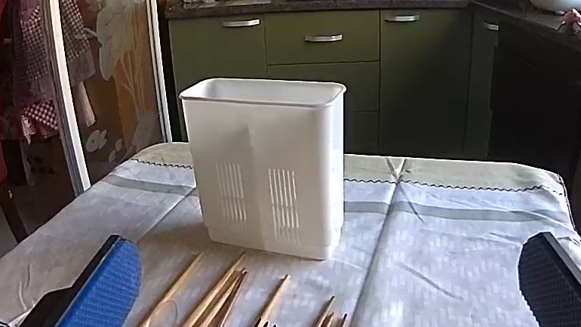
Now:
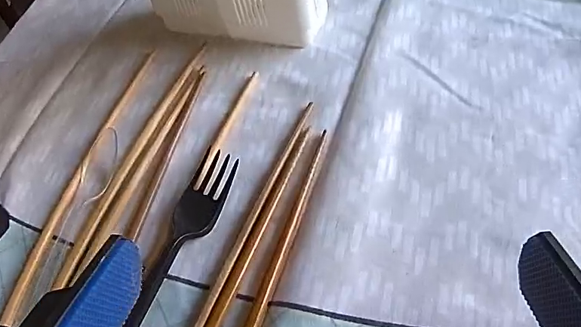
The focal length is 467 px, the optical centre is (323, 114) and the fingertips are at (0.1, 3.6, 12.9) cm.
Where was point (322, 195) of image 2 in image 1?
out of view
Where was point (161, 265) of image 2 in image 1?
out of view
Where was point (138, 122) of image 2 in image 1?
[191, 302]
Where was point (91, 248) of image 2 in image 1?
out of view
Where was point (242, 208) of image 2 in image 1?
out of view
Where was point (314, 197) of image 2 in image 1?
out of view
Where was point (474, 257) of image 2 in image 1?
out of view
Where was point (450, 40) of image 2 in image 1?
[435, 255]
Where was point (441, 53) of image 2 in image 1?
[430, 263]
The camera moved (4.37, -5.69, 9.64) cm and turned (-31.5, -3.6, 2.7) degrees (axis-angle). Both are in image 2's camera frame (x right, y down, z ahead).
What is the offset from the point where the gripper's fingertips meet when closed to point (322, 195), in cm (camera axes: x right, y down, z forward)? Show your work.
Same point in image 1: out of view, so can't triangulate
Depth ≈ 25.8 cm
Right of the camera = (x - centre x) * depth / focal length = (322 - 323) * 25.8 / 467 = -0.1 cm
Down from the camera = (y - centre y) * depth / focal length = (195 - 114) * 25.8 / 467 = 4.5 cm
From the fingertips = (right, down, depth) - fingertips = (-0.1, 4.5, 25.8) - (0.1, 3.6, 12.9) = (-0.2, 0.9, 12.9) cm
Would the fingertips close on that exact spot? no
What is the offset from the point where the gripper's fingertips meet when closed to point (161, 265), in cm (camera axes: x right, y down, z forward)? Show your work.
Same point in image 1: out of view, so can't triangulate
Depth ≈ 23.5 cm
Right of the camera ≈ -8.9 cm
Down from the camera ≈ 8.3 cm
From the fingertips = (right, down, depth) - fingertips = (-8.9, 8.3, 23.5) - (0.1, 3.6, 12.9) = (-9.0, 4.7, 10.6) cm
Would the fingertips close on that exact spot? no
